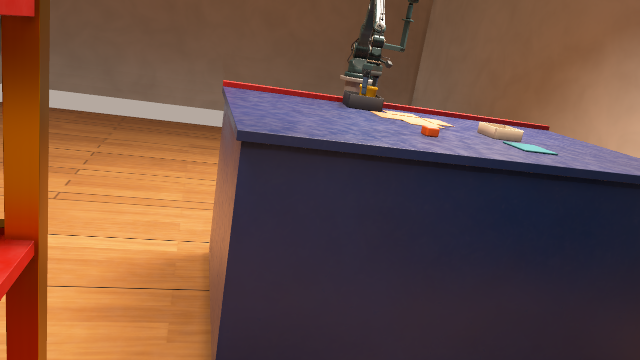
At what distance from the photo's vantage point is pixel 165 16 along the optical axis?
236.86 inches

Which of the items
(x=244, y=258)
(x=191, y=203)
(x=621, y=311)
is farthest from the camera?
(x=191, y=203)

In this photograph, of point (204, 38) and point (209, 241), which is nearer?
point (209, 241)

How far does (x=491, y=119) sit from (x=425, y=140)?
108.1 centimetres

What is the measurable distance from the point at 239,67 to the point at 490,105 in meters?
3.232

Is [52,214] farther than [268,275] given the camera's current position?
Yes

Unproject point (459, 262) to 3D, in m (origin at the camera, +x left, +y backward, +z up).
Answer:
(-0.449, -1.545, -0.265)

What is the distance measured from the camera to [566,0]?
13.945 feet

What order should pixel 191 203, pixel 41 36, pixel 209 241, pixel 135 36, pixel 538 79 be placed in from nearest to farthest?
pixel 41 36 < pixel 209 241 < pixel 191 203 < pixel 538 79 < pixel 135 36

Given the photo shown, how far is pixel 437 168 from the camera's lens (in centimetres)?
142.5

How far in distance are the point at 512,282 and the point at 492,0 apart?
4.580m

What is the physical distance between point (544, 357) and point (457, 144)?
866 mm

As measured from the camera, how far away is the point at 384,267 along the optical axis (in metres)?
1.486

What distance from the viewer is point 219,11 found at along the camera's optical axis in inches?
241.78

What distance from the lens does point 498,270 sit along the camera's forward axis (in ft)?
5.219

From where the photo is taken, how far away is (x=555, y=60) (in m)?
4.317

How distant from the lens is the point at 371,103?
2110mm

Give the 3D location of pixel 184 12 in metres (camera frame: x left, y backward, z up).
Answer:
(1.708, -6.052, 2.111)

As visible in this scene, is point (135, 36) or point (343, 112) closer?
point (343, 112)

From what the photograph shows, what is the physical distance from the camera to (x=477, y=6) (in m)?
5.627

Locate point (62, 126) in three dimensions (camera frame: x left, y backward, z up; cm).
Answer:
(229.9, -428.8, 47.8)

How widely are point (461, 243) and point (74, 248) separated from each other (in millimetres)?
1695

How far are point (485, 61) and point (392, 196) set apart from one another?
4.494 meters
